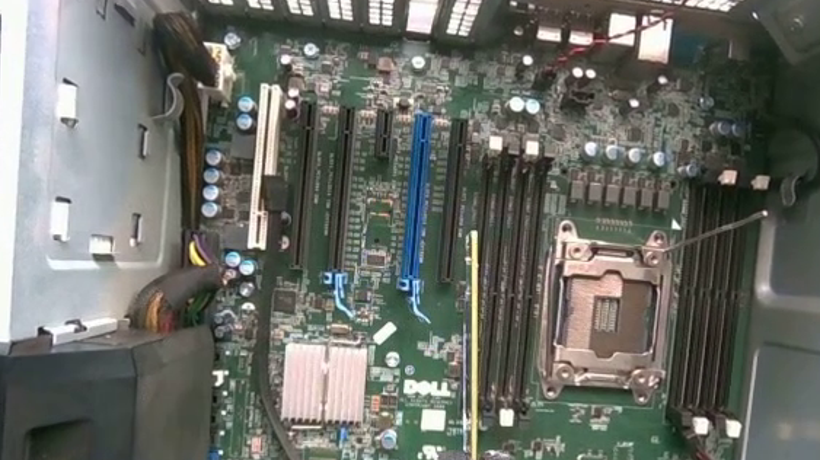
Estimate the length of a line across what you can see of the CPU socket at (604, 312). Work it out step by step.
Real size ≈ 8.2 cm
Opposite edges: (600, 386), (609, 244)
Size in the image = √((609 - 600)² + (386 - 244)²) = 142 px
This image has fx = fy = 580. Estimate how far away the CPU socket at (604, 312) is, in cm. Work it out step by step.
Distance from the camera = focal length × real size / size in the image = 580 × 8.2 / 142 = 33.5 cm
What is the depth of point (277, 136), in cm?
30.1
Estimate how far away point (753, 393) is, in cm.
33.9
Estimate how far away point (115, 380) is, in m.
0.19
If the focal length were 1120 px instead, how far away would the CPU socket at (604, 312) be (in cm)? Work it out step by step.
Distance from the camera = focal length × real size / size in the image = 1120 × 8.2 / 142 = 64.7 cm
